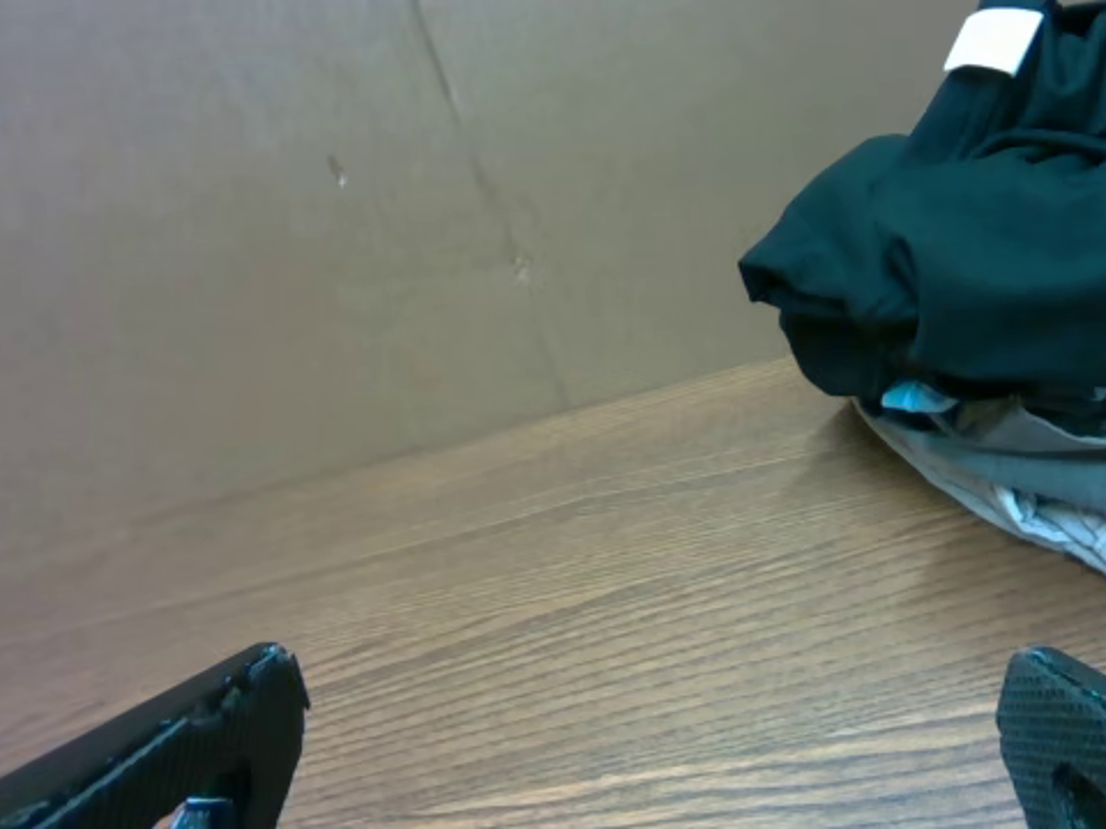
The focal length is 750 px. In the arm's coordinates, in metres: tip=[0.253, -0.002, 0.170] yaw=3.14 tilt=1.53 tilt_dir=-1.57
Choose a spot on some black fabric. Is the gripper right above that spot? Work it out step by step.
Black fabric: at (1084, 240)
Spot straight below the gripper: below the image
Gap right in the image: about 0.145 m
Gap up in the image: about 0.182 m
Image right, in the arm's axes = (cos(yaw), sin(yaw)) = (cos(3.14), sin(3.14)) = (-1.000, 0.002)
Image up, in the arm's axes = (-sin(yaw), cos(yaw)) = (-0.002, -1.000)
Move = gap right * image right + gap up * image up = 0.145 * (-1.000, 0.002) + 0.182 * (-0.002, -1.000) = (-0.145, -0.182) m
New position = tip + move = (0.253, -0.002) + (-0.145, -0.182) = (0.108, -0.184) m
Distance to move = sqrt((-0.145)^2 + (-0.182)^2) = 0.233 m
Lined up (within 0.02 m)? 0.233 >= 0.02, so no
